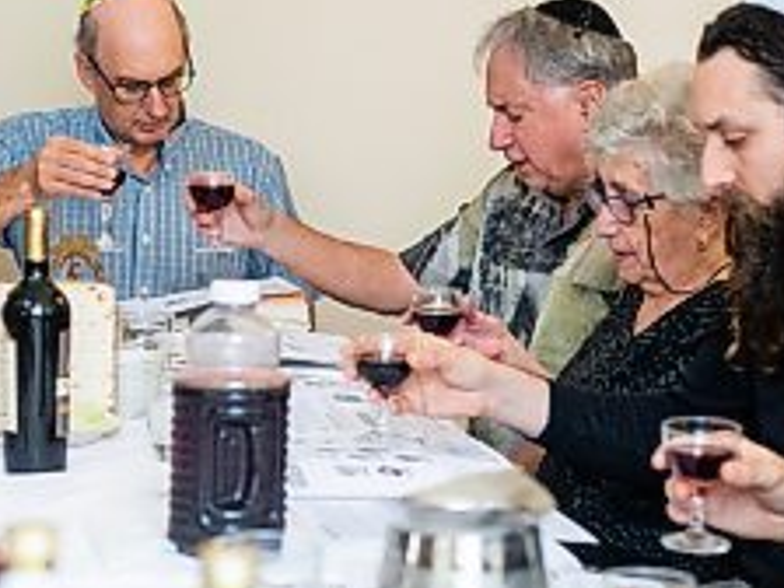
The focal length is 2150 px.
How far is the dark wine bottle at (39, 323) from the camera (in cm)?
239.1
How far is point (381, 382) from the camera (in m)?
2.521
